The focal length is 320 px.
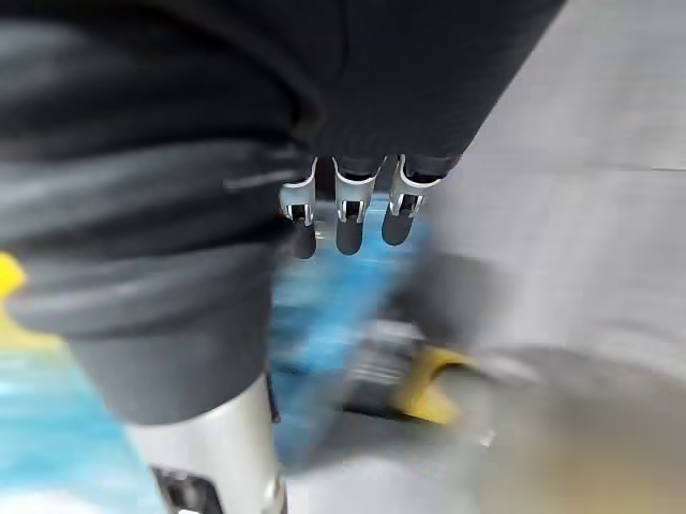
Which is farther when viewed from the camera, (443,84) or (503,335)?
(503,335)

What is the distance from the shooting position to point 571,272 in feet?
1.646

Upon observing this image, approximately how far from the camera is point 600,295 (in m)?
0.473

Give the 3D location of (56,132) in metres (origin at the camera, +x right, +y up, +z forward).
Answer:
(-0.034, 0.017, 0.040)

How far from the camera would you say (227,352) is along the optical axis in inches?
2.39

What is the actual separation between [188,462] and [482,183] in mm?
674

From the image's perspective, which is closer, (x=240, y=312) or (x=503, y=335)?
(x=240, y=312)

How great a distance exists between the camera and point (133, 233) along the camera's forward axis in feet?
0.155

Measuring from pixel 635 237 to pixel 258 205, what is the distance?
2.061 ft

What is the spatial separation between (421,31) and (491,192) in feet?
2.080

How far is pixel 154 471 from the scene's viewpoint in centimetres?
6.3

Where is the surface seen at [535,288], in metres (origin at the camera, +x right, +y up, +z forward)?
(0.323, -0.031, 0.517)

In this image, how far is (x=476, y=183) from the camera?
0.629 metres

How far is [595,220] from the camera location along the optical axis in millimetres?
511

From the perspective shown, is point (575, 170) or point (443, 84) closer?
point (443, 84)

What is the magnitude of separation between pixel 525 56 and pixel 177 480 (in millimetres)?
109

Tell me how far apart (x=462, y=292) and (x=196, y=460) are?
1.858ft

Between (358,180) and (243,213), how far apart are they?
9.9 cm

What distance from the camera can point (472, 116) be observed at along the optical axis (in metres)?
0.073

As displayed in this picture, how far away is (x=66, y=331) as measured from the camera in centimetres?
4.8

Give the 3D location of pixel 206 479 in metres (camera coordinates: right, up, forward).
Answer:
(-0.025, -0.042, 0.065)
